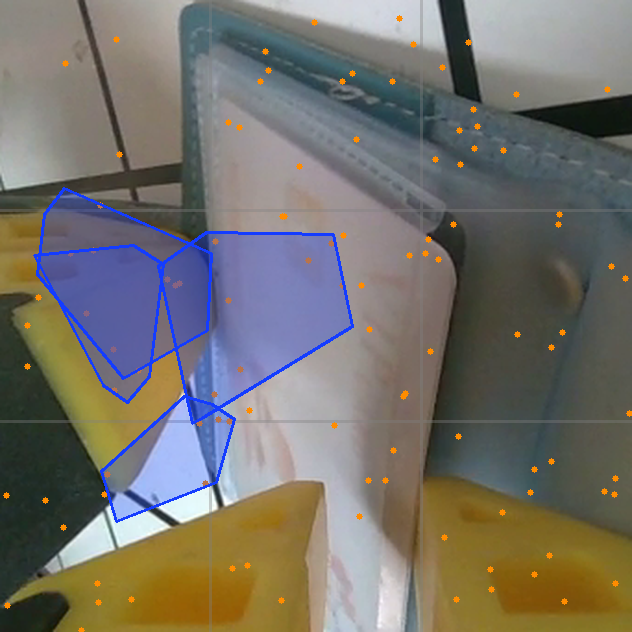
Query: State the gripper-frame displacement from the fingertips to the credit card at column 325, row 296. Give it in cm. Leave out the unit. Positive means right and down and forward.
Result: (-1, -2, +2)
